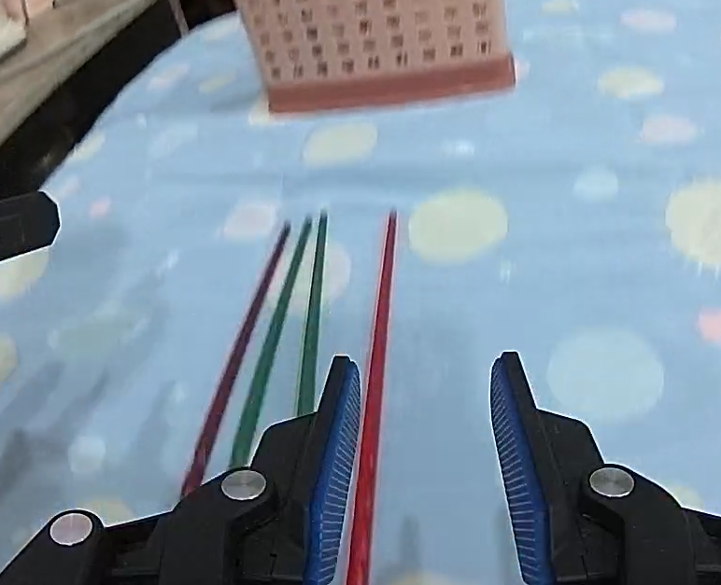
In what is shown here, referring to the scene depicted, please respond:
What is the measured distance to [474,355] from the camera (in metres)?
0.245

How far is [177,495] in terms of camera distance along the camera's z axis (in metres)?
0.234

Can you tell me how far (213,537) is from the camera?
0.236 ft

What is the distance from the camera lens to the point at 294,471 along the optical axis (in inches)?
3.54

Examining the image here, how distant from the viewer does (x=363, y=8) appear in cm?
34.4

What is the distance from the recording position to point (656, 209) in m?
0.267

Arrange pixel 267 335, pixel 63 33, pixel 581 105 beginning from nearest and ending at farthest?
pixel 267 335
pixel 581 105
pixel 63 33

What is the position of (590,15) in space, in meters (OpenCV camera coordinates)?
(0.192, -0.233, 0.422)

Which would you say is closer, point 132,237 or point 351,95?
point 132,237

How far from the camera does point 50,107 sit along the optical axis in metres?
0.628

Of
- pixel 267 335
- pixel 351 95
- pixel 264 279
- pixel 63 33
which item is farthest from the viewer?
pixel 63 33

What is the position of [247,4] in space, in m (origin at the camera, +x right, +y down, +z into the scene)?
(-0.082, -0.194, 0.357)

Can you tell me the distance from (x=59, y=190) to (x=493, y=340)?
1.233 feet

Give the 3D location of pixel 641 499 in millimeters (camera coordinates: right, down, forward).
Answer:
(39, 31, 72)

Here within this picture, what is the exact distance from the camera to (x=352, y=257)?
300 millimetres

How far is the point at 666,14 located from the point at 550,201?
0.880 feet

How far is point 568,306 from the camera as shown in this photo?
247 mm

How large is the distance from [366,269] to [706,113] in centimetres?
23.5

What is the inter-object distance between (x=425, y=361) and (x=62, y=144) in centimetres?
60.7

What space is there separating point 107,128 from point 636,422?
0.486m

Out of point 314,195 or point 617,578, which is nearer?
point 617,578

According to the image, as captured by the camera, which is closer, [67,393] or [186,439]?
[186,439]

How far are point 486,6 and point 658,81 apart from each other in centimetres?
13.1
